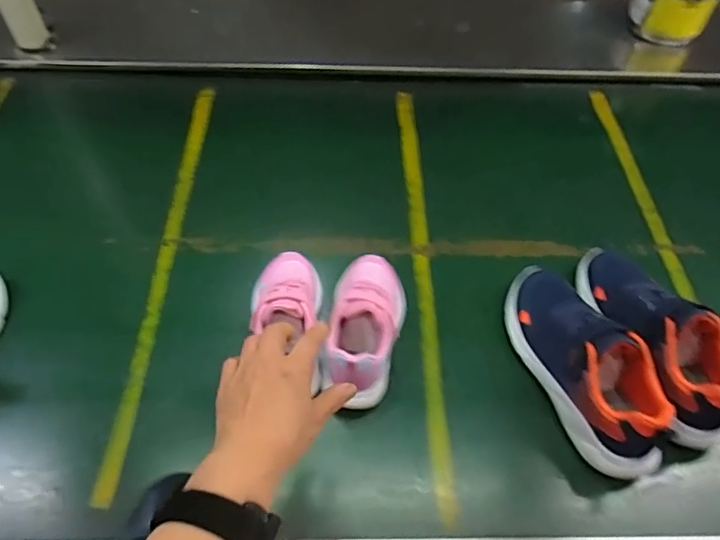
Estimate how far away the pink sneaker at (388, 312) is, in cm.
65.0
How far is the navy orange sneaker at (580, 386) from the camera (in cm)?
61.2
